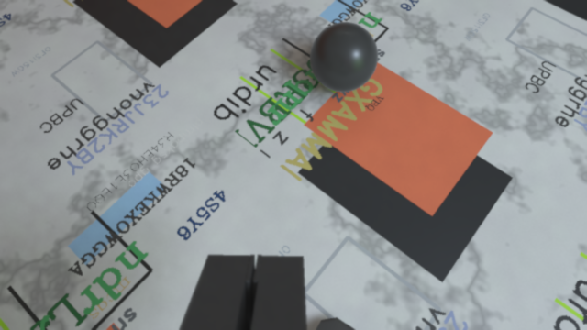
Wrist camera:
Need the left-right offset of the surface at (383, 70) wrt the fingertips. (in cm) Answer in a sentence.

With respect to the gripper tips, the lateral displacement of the surface at (383, 70) is 7.4 centimeters right.

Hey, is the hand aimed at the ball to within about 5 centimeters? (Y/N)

N

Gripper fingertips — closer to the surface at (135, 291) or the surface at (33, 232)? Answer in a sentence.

When the surface at (135, 291) and the surface at (33, 232) are compared by distance to the fingertips, the closer is the surface at (135, 291).

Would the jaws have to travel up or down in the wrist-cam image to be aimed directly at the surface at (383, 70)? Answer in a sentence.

In the gripper's camera frame, the direction toward the surface at (383, 70) is up.

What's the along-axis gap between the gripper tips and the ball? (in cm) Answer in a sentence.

The remaining forward travel before the fingers are even with the ball is 13.4 centimeters.

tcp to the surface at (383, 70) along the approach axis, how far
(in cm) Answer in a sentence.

The remaining forward travel before the fingers are even with the surface at (383, 70) is 17.6 centimeters.

